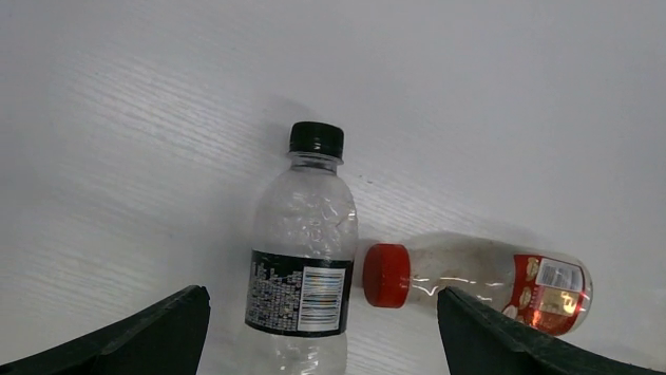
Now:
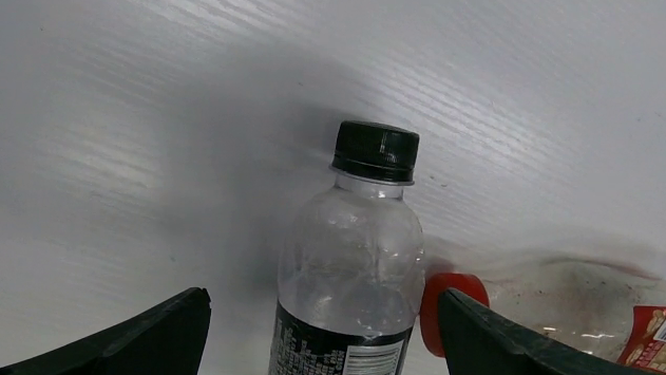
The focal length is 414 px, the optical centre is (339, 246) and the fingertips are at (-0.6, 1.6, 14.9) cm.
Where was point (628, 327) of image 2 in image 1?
[513, 274]
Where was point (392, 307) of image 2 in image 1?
[334, 240]
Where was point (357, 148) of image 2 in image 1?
[303, 137]
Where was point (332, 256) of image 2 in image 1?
[290, 207]
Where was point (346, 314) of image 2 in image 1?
[302, 243]
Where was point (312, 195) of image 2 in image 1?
[276, 177]
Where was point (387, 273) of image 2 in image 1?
[330, 217]
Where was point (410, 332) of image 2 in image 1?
[350, 267]
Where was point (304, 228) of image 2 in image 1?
[271, 194]
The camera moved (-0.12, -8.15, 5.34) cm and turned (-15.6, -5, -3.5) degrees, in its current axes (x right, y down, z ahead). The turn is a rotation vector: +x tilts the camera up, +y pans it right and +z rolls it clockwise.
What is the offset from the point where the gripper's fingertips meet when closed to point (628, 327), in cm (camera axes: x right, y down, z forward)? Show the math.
In image 1: (513, 274)
Lens distortion: small
Corrected for the turn = (513, 274) rotated by (15.6, 5, 3.5) degrees = (562, 171)
Disparity in y = 171 - 327 = -156 px
Pixels from centre = 171 - 246 = -75 px
Depth = (focal length · move down - pixels from centre · move ahead) / disparity = (414 · (-8.15) - (-75) · 5.34) / (-156) = (-3374.1 - (-400.5)) / (-156) = -2973.6 / (-156) = 19.1 cm
Right of the camera ≈ 13.5 cm
Down from the camera ≈ 3.8 cm
Offset = (right, down, depth) - fingertips = (13.5, 3.8, 19.1) - (-0.6, 1.6, 14.9) = (14.1, 2.2, 4.2) cm
Between the fingers? no
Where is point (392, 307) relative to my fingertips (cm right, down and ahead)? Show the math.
In image 1: (334, 240)
Lens distortion: small
Corrected for the turn = (334, 240) rotated by (15.6, 5, 3.5) degrees = (375, 125)
Disparity in y = 125 - 307 = -182 px
Pixels from centre = 125 - 246 = -121 px
Depth = (focal length · move down - pixels from centre · move ahead) / disparity = (414 · (-8.15) - (-121) · 5.34) / (-182) = (-3374.1 - (-646.14)) / (-182) = -2727.96 / (-182) = 15.0 cm
Right of the camera = (x - centre x) · depth / focal length = (392 - 339) · 15.0 / 414 = 1.9 cm
Down from the camera = (y - centre y) · depth / focal length = (307 - 246) · 15.0 / 414 = 2.2 cm
Offset = (right, down, depth) - fingertips = (1.9, 2.2, 15.0) - (-0.6, 1.6, 14.9) = (2.5, 0.6, 0.1) cm
Between the fingers? maybe
